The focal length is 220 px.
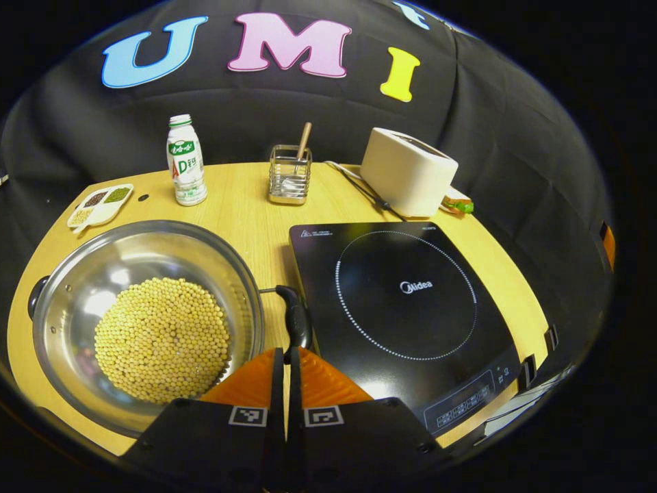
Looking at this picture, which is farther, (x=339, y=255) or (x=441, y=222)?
(x=441, y=222)

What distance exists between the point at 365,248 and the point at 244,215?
9.01 inches

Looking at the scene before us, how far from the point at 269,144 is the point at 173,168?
0.384 metres

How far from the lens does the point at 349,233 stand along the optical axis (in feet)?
0.930

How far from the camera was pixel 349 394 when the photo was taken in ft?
0.260

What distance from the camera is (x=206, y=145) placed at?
0.514m

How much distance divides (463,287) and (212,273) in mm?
316

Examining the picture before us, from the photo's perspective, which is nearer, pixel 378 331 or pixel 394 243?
pixel 378 331

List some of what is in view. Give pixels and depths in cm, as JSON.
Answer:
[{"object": "cooktop", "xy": [403, 294], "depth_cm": 22.3}, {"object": "table", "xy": [246, 205], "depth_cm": 38.9}]

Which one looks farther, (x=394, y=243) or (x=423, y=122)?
(x=423, y=122)

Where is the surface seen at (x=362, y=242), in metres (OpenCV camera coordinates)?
(0.043, -0.006, 0.276)

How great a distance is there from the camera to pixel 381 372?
155 millimetres

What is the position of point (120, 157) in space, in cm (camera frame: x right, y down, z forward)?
(-59.8, -32.0, 37.4)

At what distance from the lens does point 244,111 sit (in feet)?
1.606

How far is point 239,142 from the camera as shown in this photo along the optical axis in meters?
0.555

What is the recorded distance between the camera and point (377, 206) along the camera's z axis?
46.5 cm

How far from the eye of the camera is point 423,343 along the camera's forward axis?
0.181 m

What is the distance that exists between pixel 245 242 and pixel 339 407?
29.8 cm
